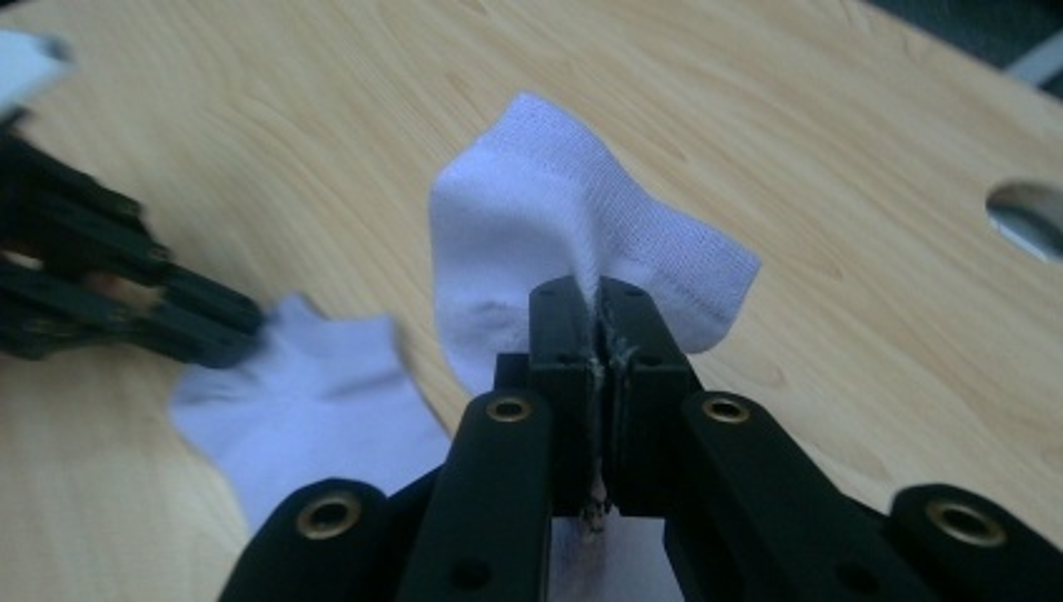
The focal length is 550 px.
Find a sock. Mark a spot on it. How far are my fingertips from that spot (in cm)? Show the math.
Where the fingertips would meet: pixel (573, 342), depth ~ 11.2 cm
Sock: pixel (312, 415), depth ~ 22.7 cm
Forward = object depth - fingertip depth = 22.7 - 11.2 = 11.5 cm
Right of the fingertips ~ -10.0 cm
Down from the fingertips ~ 3.9 cm
Distance = sqrt(forward**2 + right**2 + down**2) = sqrt(11.5**2 + (-10.0)**2 + 3.9**2) = 15.7 cm
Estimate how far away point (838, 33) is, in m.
0.344
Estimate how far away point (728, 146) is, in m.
0.298
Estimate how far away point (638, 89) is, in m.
0.323
